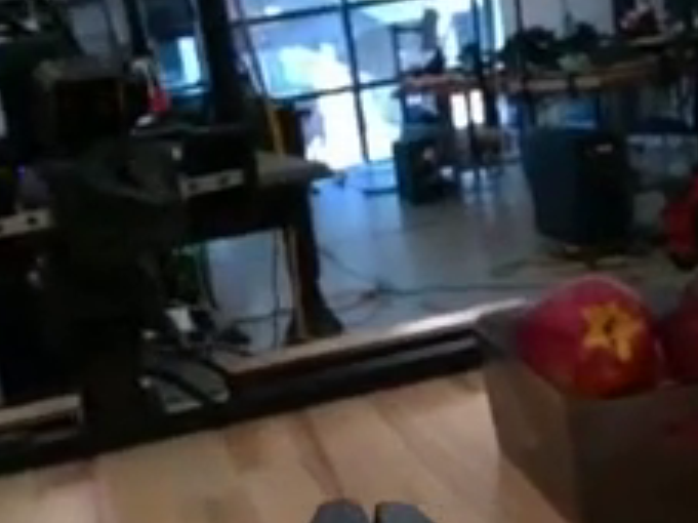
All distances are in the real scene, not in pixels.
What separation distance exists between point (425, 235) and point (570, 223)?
27.91 inches

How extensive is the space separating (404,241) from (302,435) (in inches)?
172.19

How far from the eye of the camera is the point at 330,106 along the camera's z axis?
5524mm

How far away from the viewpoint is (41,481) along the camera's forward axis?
0.69 metres

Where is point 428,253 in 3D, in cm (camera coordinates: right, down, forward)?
(37.2, -2.6, 486.2)

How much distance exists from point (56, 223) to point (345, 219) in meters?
4.75

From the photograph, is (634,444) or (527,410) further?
(527,410)

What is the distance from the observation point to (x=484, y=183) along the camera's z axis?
18.981ft

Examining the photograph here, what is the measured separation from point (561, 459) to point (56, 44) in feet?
1.30

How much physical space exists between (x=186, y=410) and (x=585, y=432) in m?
0.35

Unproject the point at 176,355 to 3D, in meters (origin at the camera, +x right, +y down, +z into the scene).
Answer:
(-0.141, 0.077, 0.804)

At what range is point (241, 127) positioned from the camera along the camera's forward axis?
0.64m

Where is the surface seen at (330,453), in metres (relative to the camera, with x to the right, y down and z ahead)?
(-0.013, 0.130, 0.669)

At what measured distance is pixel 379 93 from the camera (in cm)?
555.5

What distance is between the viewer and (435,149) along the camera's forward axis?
5.55 meters

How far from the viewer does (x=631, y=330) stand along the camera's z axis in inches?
20.18

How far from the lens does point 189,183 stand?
620 mm

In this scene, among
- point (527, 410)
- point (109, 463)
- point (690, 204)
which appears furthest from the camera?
point (690, 204)

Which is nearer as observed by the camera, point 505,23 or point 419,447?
point 419,447

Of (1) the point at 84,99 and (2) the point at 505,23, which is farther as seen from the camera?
(2) the point at 505,23

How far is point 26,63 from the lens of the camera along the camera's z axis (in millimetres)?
625

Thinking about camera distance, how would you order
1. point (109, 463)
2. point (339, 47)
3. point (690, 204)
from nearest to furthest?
point (109, 463) → point (690, 204) → point (339, 47)

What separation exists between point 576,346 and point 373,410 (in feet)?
0.84
